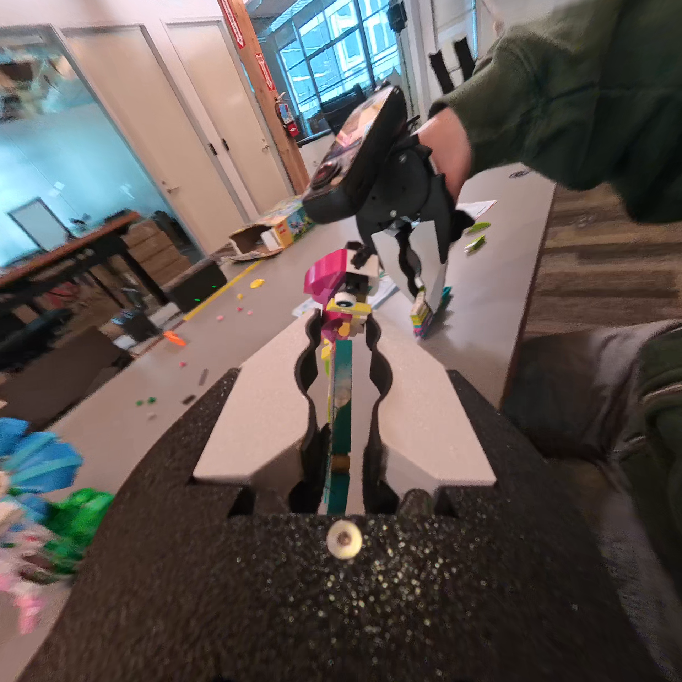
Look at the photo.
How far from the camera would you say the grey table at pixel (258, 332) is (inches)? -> Around 17.4 in
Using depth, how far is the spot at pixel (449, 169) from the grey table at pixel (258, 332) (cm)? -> Around 32.4 cm
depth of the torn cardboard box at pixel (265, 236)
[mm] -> Around 699 mm
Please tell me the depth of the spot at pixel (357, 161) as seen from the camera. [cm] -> Around 17.9 cm
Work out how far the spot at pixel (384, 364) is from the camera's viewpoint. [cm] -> Around 9.8 cm
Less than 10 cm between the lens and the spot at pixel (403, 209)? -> No
